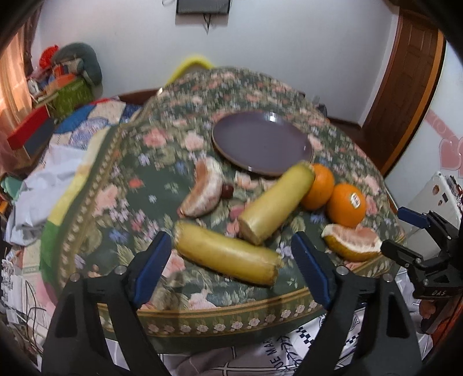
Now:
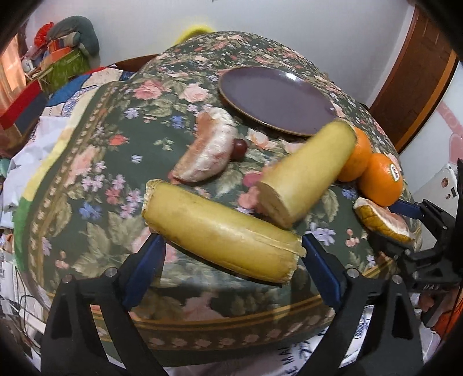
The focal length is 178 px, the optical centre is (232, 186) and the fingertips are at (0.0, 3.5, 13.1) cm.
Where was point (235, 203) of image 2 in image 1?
[224, 230]
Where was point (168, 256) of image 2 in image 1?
[179, 265]
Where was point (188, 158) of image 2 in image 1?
[190, 199]
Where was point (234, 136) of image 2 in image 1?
[223, 182]
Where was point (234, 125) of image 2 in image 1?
[223, 173]
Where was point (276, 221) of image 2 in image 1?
[252, 242]
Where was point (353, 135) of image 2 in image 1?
[311, 175]
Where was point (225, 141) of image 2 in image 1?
[216, 188]
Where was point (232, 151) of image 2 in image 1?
[222, 194]
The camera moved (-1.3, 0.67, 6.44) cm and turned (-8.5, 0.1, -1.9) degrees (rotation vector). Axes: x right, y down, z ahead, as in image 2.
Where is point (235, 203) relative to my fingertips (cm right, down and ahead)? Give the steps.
Same point in image 1: (224, 230)
Lens distortion: small
With the camera's turn undone = (224, 230) rotated by (8.5, -0.1, 1.9) degrees = (223, 203)
Parallax in x = 223 − 235 = -12 px
Pixels from centre = 223 − 232 = -9 px
Depth = (focal length × move right − pixels from centre × move ahead) ÷ parallax = (178 × (-1.3) − (-9) × 6.44) ÷ (-12) = (-231.4 − (-57.96)) ÷ (-12) = -173.44 ÷ (-12) = 14.5 cm
Right of the camera = (x − centre x) × depth ÷ focal length = (235 − 232) × 14.5 ÷ 178 = 0.2 cm
Down from the camera = (y − centre y) × depth ÷ focal length = (203 − 186) × 14.5 ÷ 178 = 1.4 cm
From the fingertips = (right, down, depth) − fingertips = (0.2, 1.4, 14.5) − (0.0, 3.5, 13.1) = (0.2, -2.1, 1.4) cm
Would the fingertips close on that exact spot? no
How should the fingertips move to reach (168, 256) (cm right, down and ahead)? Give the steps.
Same point in image 1: (179, 265)
Lens distortion: too large to triangulate
Depth ≈ 11.1 cm
Right of the camera ≈ -4.4 cm
Down from the camera ≈ 4.9 cm
From the fingertips = (right, down, depth) − fingertips = (-4.4, 4.9, 11.1) − (0.0, 3.5, 13.1) = (-4.4, 1.4, -2.0) cm
Would the fingertips close on that exact spot? maybe
